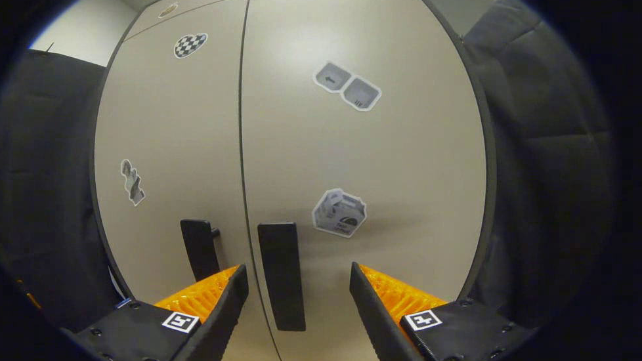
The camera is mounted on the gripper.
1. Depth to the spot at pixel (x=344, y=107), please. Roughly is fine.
183mm.
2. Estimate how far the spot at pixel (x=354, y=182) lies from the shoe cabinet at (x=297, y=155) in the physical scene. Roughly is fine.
58mm.
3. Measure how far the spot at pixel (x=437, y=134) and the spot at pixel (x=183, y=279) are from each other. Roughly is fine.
346mm.
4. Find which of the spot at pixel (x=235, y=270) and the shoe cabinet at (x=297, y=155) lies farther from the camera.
The shoe cabinet at (x=297, y=155).
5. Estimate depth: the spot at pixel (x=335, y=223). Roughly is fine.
190mm.
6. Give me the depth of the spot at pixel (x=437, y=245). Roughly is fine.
191mm.
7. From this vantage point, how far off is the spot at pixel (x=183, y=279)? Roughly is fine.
196mm.
